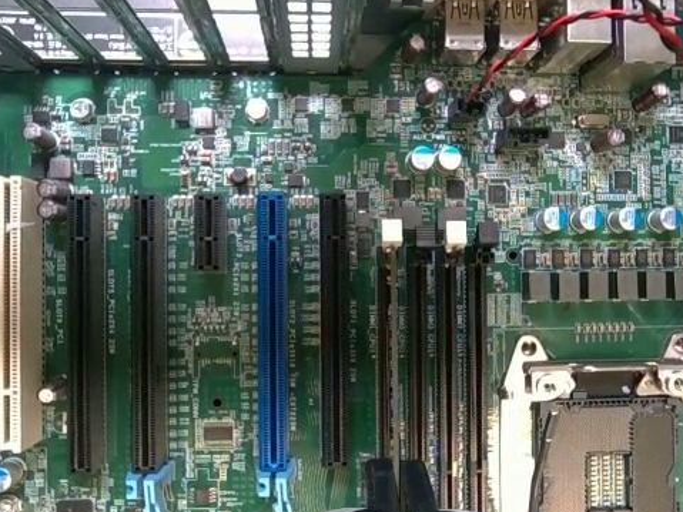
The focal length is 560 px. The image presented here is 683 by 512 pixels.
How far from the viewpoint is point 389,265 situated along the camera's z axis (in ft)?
0.60

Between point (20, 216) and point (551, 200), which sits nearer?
point (20, 216)

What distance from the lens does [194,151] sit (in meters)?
0.19

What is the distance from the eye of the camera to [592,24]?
0.17 m

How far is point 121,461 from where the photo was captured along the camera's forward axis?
0.615 feet

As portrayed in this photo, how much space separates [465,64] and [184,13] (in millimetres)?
96

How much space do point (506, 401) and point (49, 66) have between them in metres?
0.19

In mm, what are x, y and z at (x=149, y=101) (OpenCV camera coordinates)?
(-65, -52, 192)

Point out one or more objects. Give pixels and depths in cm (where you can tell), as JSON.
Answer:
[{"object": "ram", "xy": [399, 484]}, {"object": "processor socket", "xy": [606, 451], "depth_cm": 19.3}]

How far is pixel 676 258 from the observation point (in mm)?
198

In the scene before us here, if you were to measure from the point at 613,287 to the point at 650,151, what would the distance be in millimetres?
52

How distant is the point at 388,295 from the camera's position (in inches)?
7.57

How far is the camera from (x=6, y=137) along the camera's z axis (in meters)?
0.19

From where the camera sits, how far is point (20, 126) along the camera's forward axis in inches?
7.48

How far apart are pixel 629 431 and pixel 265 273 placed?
13.9 cm

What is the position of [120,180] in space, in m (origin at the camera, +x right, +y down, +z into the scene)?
(-0.075, -0.026, 0.191)
